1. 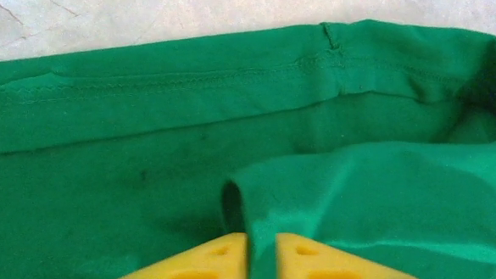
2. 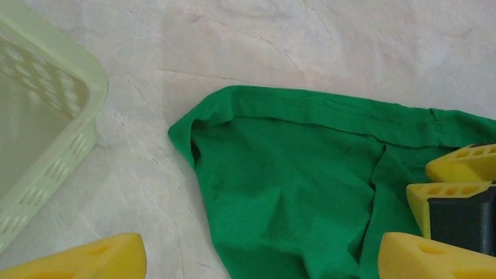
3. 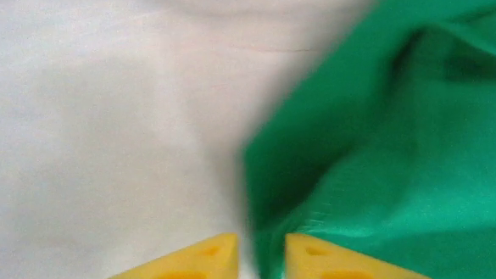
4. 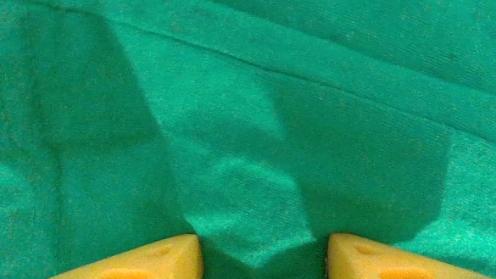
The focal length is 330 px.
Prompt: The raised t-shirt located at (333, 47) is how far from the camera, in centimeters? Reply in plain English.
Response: The distance between the lens and the raised t-shirt located at (333, 47) is 8.6 cm.

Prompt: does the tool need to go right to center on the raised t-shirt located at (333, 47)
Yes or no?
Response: Yes.

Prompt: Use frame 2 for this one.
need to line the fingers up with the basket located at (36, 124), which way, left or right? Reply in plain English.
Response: Relative to the end effector, the basket located at (36, 124) falls on the left.

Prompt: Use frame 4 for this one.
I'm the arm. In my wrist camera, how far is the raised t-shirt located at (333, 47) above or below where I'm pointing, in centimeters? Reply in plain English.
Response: The up/down move of the end effector in its own frame that lines it up with the raised t-shirt located at (333, 47) is 5.2 cm up.

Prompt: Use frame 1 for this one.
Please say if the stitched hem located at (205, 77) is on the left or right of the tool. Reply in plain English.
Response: With the gripper as reference, the stitched hem located at (205, 77) sits to the left.

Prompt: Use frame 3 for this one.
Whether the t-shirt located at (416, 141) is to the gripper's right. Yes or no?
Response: Yes.

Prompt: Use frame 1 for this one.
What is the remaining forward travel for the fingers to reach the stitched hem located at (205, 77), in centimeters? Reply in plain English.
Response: The approach depth from the fingertips to the stitched hem located at (205, 77) is about 6.6 cm.

